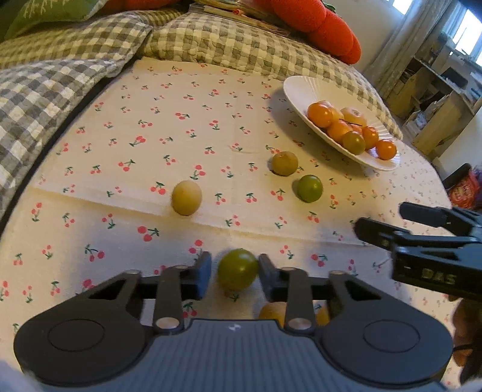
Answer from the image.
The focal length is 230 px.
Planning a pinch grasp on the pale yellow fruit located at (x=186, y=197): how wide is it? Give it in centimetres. Around 2.5 centimetres.
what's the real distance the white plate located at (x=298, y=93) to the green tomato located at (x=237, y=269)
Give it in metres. Around 0.280 metres.
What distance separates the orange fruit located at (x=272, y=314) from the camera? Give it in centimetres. Around 13.9 centimetres.
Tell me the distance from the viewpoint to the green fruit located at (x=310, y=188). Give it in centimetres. Around 21.7 centimetres.
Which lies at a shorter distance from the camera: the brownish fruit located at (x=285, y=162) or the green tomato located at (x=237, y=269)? The green tomato.
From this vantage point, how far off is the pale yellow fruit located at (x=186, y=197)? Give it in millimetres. Around 174 millimetres.
